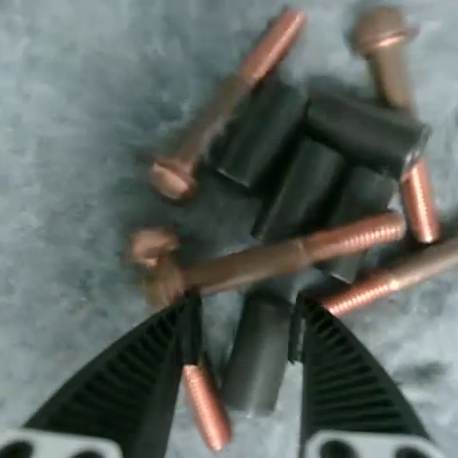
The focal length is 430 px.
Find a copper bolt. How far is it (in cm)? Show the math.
Pixel: (259, 262)
Edges: (146, 286), (402, 219)
Size in pixels = √((402 - 146)² + (286 - 219)²) = 265 px
Real size ≈ 8.1 cm
Depth = focal length · real size / size in pixels = 430 · 8.1 / 265 = 13.1 cm
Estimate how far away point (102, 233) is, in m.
0.142
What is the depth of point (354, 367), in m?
0.098
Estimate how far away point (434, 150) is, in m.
0.143
